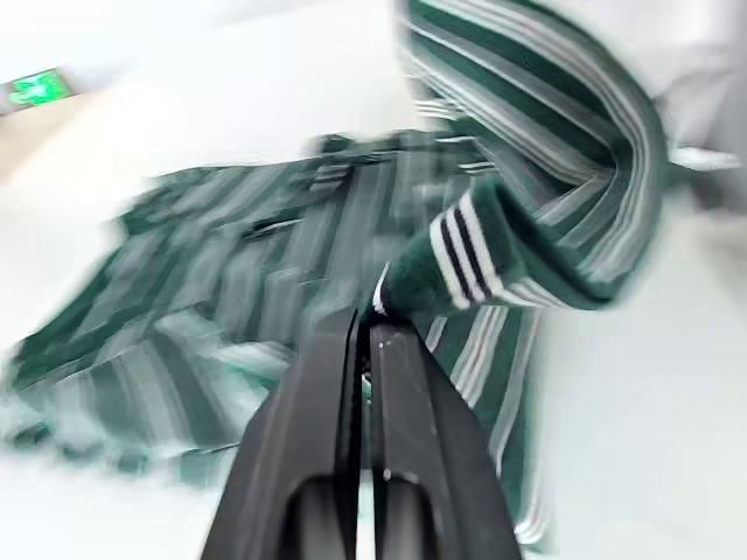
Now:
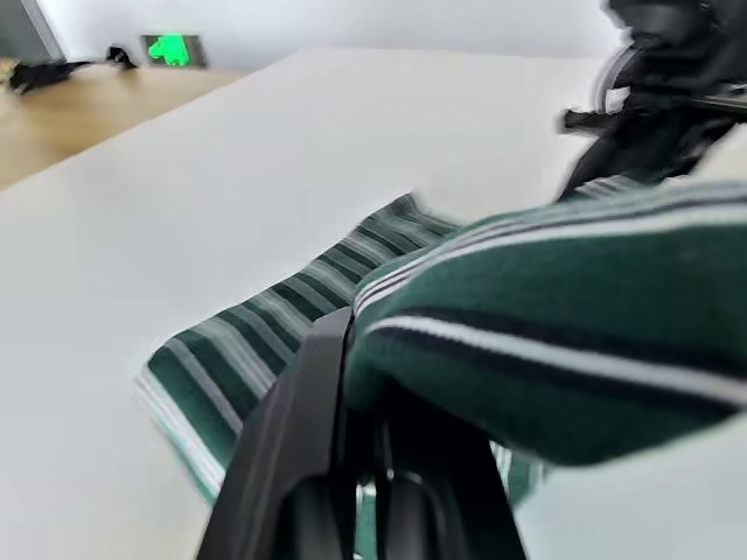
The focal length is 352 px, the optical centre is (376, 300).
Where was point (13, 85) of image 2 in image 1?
out of view
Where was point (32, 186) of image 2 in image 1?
out of view
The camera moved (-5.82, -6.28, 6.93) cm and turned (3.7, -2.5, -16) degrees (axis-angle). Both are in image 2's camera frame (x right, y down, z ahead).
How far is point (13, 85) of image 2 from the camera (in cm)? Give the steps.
Match in image 1: out of view, so can't triangulate
Estimated depth ≈ 58.6 cm
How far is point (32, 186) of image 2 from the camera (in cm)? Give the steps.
Match in image 1: out of view, so can't triangulate
Estimated depth ≈ 33.8 cm
